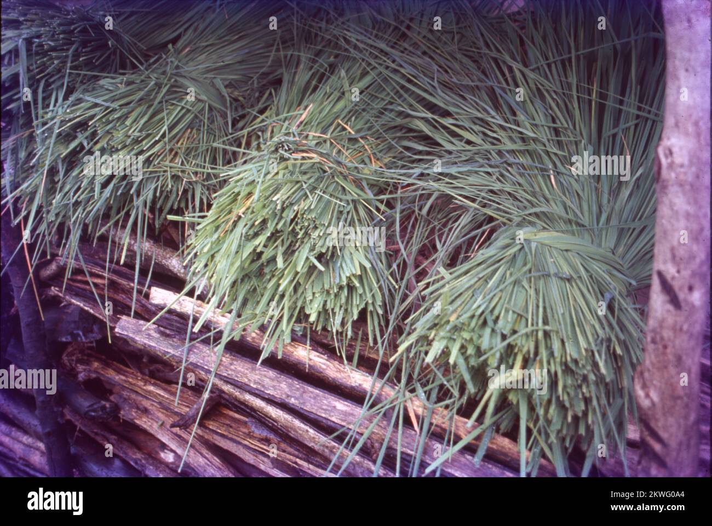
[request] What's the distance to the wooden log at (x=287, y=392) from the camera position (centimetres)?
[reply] The z-distance from the camera to the wooden log at (x=287, y=392) is 91.0 centimetres.
